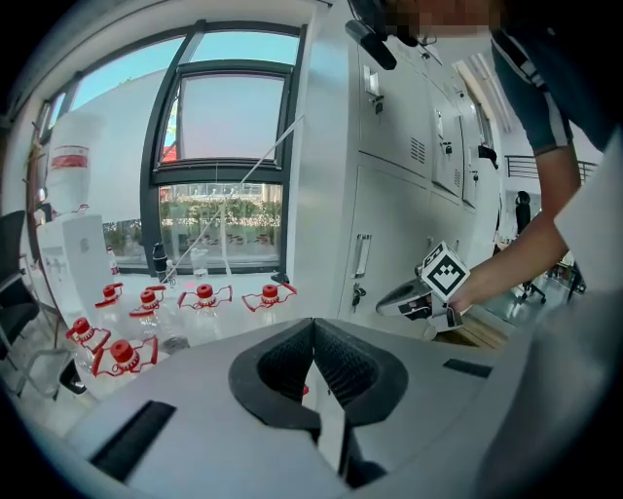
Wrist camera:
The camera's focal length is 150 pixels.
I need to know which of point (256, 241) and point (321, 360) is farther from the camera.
Point (256, 241) is further away.

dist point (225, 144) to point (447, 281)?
Just about 1266 mm.

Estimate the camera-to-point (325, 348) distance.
Its depth is about 90 mm.

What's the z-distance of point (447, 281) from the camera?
It's 186 mm away.

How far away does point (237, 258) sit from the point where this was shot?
The camera is 1028 mm from point (237, 258).

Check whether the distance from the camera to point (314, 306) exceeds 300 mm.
yes

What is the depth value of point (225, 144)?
Maybe 802 mm.

